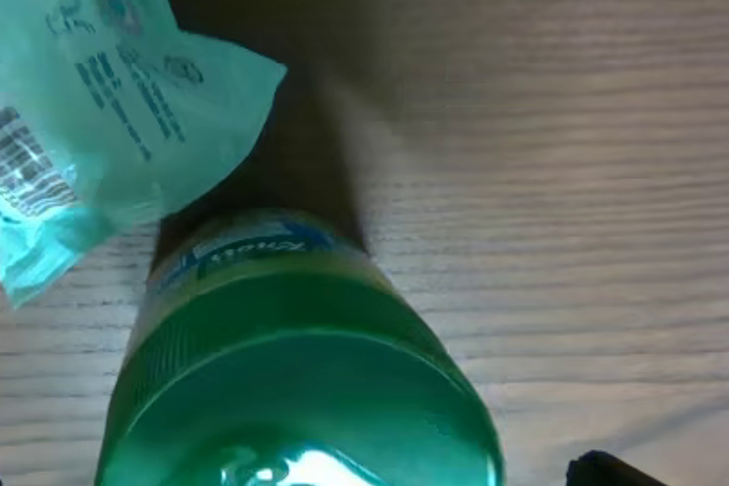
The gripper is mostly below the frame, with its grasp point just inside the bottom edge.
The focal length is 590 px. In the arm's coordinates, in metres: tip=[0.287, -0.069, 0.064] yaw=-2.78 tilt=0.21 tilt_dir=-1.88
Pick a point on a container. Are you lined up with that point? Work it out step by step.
Container: pixel (302, 474)
Where the gripper would land: (274, 481)
Gap right in the image ≈ 0.004 m
Gap up in the image ≈ 0.005 m
Image right, in the arm's axes = (cos(yaw), sin(yaw)) = (cos(-2.78), sin(-2.78)) = (-0.935, -0.354)
Image up, in the arm's axes = (-sin(yaw), cos(yaw)) = (0.354, -0.935)
Move = gap right × image right + gap up × image up = 0.004 × (-0.935, -0.354) + 0.005 × (0.354, -0.935) = (-0.002, -0.006) m
New position = tip + move = (0.287, -0.069) + (-0.002, -0.006) = (0.285, -0.075) m
Length of the move = √((-0.002)² + (-0.006)²) = 0.006 m
Lined up (within 0.02 m)? 0.006 < 0.02, so yes
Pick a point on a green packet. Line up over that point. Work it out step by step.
Green packet: pixel (121, 103)
Where the gripper would land: (274, 481)
Gap right in the image ≈ -0.024 m
Gap up in the image ≈ 0.058 m
Image right, in the arm's axes = (cos(yaw), sin(yaw)) = (cos(-2.78), sin(-2.78)) = (-0.935, -0.354)
Image up, in the arm's axes = (-sin(yaw), cos(yaw)) = (0.354, -0.935)
Move = gap right × image right + gap up × image up = -0.024 × (-0.935, -0.354) + 0.058 × (0.354, -0.935) = (0.043, -0.046) m
New position = tip + move = (0.287, -0.069) + (0.043, -0.046) = (0.330, -0.115) m
Length of the move = √(0.043² + (-0.046)²) = 0.063 m
Lined up before the move (within 0.02 m)? 0.063 ≥ 0.02, so no
